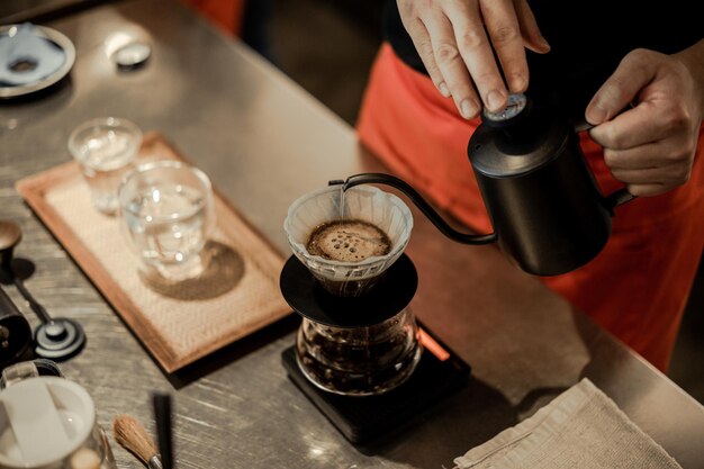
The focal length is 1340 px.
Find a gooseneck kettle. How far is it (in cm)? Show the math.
Location: (529, 191)
Edges: (331, 182), (610, 230)
Size in pixels = √((610 - 331)² + (230 - 182)²) = 283 px
Physical size ≈ 24.1 cm
Depth = focal length × physical size / size in pixels = 1340 × 24.1 / 283 = 114.1 cm
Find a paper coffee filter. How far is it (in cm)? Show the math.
Location: (353, 209)
Edges: (285, 230), (412, 225)
Size in pixels = √((412 - 285)² + (230 - 225)²) = 127 px
Physical size ≈ 11.1 cm
Depth = focal length × physical size / size in pixels = 1340 × 11.1 / 127 = 117.1 cm
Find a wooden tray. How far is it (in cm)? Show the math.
Location: (151, 297)
Edges: (16, 185), (265, 324)
Size in pixels = √((265 - 16)² + (324 - 185)²) = 285 px
Physical size ≈ 28.7 cm
Depth = focal length × physical size / size in pixels = 1340 × 28.7 / 285 = 134.9 cm
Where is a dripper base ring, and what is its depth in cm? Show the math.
Location: (349, 306)
Edges: (283, 297), (414, 294)
Size in pixels = √((414 - 283)² + (297 - 294)²) = 131 px
Physical size ≈ 11.2 cm
Depth = focal length × physical size / size in pixels = 1340 × 11.2 / 131 = 114.6 cm
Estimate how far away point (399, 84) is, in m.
1.544
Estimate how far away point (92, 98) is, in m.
1.610
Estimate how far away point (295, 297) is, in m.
1.153
